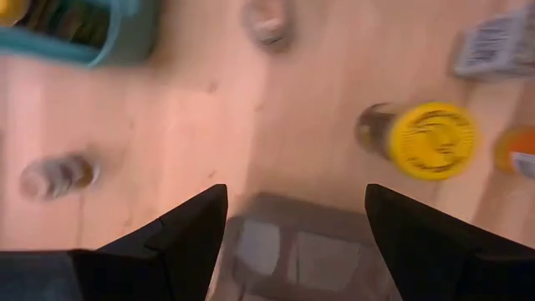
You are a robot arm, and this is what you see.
<question>Teleop here, how wide is the small cork-topped jar located at (x=54, y=176) so I can set the jaws? Roughly is fine.</question>
<answer>0.04 m wide.</answer>
